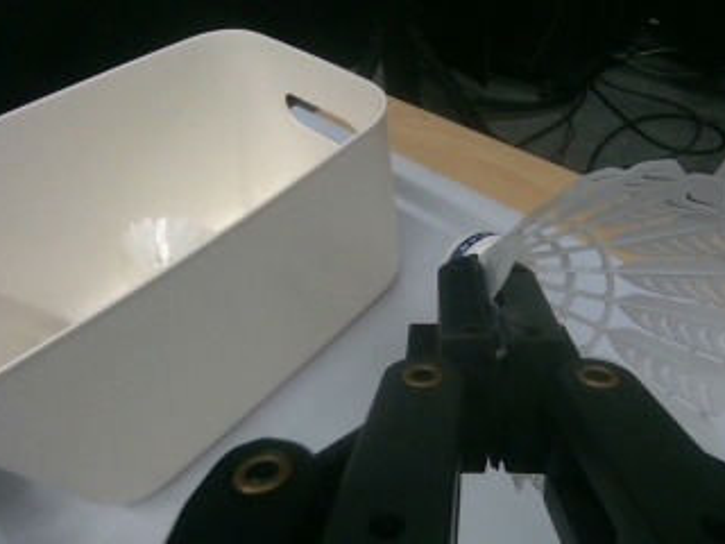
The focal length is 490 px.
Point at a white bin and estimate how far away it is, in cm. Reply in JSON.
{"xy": [114, 363], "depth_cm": 20.6}
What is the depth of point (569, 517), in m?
0.067
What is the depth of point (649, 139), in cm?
146.7
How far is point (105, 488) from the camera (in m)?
0.251
